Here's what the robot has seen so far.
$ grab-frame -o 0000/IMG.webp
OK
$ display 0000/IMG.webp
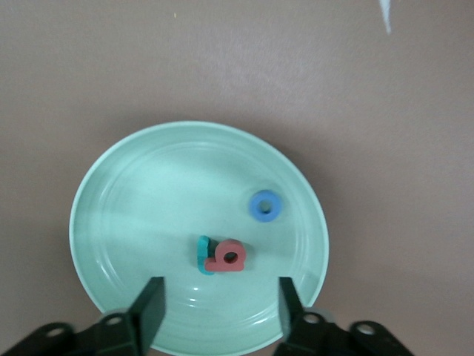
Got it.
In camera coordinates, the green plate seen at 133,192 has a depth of 22.4 cm.
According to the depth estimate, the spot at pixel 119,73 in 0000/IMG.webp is 21.0 cm from the camera.
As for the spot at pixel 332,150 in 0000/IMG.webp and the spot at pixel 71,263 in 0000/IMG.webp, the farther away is the spot at pixel 71,263 in 0000/IMG.webp.
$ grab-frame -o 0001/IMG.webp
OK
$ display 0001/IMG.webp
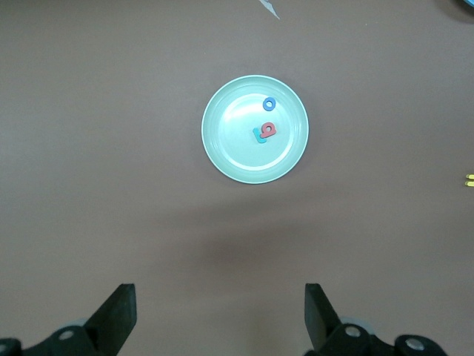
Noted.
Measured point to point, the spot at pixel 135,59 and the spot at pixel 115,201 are 27.8 cm apart.
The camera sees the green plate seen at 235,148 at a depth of 55.2 cm.
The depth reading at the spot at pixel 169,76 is 54.0 cm.
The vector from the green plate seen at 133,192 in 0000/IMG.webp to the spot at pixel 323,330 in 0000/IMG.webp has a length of 17.1 cm.
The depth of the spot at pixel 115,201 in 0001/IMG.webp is 57.5 cm.
